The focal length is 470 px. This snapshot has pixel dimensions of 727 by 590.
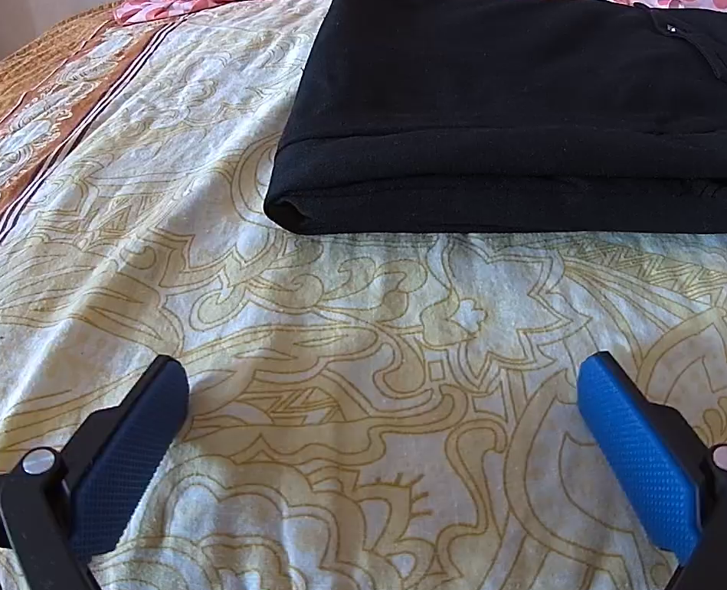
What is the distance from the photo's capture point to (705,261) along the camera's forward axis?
0.139m

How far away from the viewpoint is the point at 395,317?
13.6cm

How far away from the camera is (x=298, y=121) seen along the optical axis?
17.1cm

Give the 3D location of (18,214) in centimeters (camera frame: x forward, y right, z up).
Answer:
(17.3, -16.1, 3.1)

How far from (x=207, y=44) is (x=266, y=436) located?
29.3 cm

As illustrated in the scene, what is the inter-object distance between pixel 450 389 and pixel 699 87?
0.677 feet

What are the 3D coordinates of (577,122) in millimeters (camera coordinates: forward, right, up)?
(168, 88, 69)

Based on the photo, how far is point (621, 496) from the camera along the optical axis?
9.5 cm

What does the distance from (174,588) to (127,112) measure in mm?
238

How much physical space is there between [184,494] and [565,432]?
95 mm

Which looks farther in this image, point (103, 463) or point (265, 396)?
point (265, 396)

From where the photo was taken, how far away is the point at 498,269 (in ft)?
0.477

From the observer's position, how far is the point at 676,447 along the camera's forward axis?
2.77 inches

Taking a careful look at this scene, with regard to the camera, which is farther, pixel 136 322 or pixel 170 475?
pixel 136 322

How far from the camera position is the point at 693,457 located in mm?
67

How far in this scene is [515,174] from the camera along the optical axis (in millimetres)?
137

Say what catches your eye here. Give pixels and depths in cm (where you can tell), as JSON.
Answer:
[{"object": "cream floral bedspread", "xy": [402, 345], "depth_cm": 12.9}, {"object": "black folded pants", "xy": [563, 123]}]
